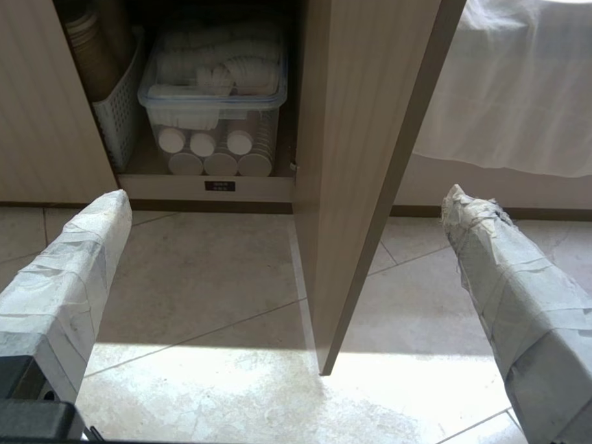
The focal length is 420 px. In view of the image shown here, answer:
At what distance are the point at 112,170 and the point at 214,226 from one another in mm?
271

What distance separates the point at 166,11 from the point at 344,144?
0.839 meters

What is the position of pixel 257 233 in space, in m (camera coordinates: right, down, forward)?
(-0.096, 0.028, 1.014)

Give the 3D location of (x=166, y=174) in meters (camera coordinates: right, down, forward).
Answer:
(-0.308, -0.113, 0.970)

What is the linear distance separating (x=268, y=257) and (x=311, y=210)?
25.3 centimetres

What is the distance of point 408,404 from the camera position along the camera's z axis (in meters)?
0.782

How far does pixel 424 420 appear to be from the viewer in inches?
30.14

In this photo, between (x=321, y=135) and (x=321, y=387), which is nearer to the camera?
(x=321, y=135)

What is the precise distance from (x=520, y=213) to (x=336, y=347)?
0.691m

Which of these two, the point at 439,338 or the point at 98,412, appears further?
the point at 439,338

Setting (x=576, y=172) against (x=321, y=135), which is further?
(x=576, y=172)

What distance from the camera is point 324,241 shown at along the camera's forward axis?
2.132ft

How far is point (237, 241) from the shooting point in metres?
0.995

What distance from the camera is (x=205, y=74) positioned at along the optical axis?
0.908 m

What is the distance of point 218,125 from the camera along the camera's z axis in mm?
894

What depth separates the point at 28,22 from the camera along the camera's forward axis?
0.637 m

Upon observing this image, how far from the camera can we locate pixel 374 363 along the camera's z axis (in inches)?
32.54

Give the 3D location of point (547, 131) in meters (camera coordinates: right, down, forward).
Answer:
(0.491, -0.177, 0.863)

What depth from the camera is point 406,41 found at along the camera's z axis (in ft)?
1.043

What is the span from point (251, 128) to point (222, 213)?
25.0 centimetres

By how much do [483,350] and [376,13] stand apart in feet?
2.390
